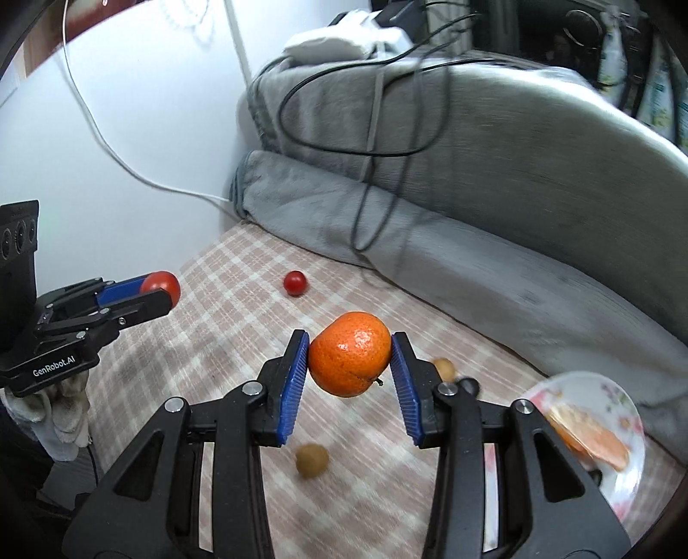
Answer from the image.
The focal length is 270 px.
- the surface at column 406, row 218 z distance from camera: 0.230 m
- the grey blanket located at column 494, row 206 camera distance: 0.190 m
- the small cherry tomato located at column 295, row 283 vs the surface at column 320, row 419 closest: the surface at column 320, row 419
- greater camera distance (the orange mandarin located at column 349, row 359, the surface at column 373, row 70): the surface at column 373, row 70
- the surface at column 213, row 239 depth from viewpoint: 0.393 m
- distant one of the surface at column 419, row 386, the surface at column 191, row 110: the surface at column 191, row 110
